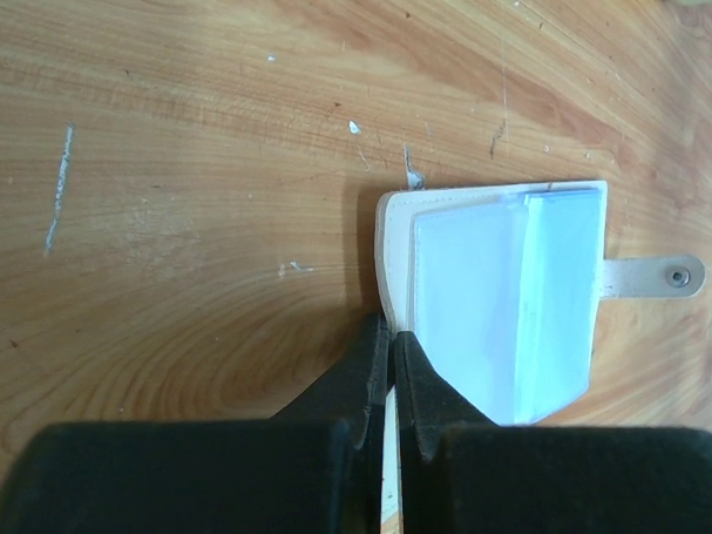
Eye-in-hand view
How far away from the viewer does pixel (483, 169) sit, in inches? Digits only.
7.0
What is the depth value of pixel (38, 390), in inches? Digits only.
3.8
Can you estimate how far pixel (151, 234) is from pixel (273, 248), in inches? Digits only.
1.1
